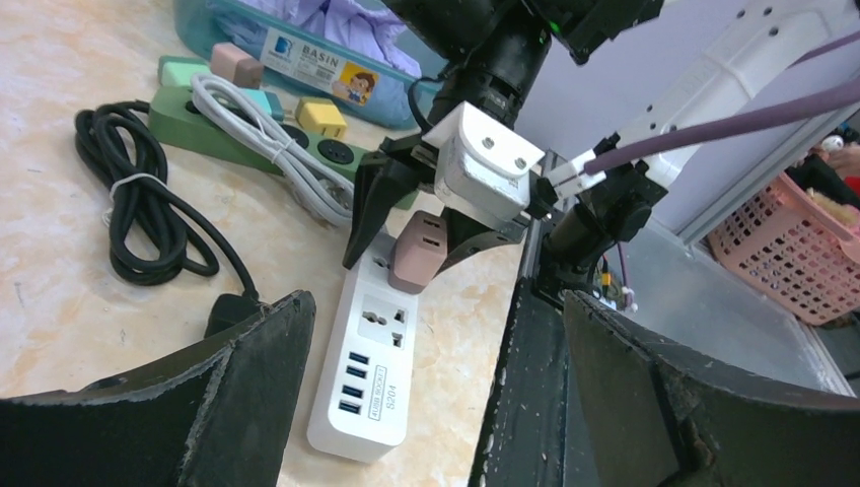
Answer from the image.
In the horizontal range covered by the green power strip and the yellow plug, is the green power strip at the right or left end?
left
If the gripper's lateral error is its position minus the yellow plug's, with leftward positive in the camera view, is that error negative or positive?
negative
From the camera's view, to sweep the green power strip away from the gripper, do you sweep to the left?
yes
